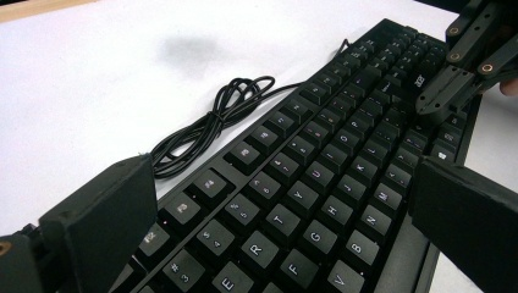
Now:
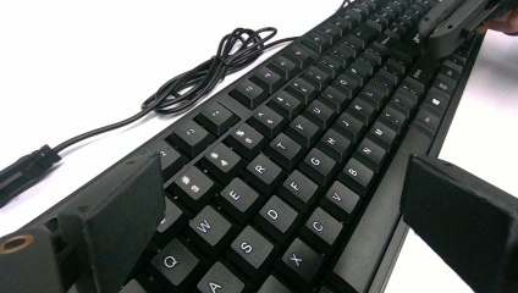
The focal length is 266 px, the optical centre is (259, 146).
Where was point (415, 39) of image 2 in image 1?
[417, 83]
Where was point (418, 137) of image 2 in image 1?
hidden
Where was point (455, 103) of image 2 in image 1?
[462, 155]
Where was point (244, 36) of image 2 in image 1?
[242, 86]
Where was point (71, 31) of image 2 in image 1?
[68, 86]
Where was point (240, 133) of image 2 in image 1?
[234, 207]
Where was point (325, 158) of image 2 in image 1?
[326, 232]
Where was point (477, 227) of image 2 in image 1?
on the gripper
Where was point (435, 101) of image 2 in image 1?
[441, 155]
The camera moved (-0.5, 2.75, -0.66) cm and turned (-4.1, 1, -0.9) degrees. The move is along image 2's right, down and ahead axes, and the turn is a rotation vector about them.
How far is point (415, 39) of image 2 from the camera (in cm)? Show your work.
Match in image 1: (417, 83)
Lens distortion: small
Without the rotation = (417, 83) rotated by (4.1, -1, 0.9) degrees = (415, 66)
Shift in y = 66 − 39 = 27 px
Pixels from centre = 66 − 146 = -80 px
Depth = (focal length × move down − pixels from centre × move ahead) / shift = (266 × 2.75 − (-80) × (-0.66)) / 27 = (731.5 − 52.8) / 27 = 678.7 / 27 = 25.1 cm
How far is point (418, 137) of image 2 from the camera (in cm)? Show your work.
Match in image 1: hidden, so can't triangulate
Estimated depth ≈ 16.5 cm
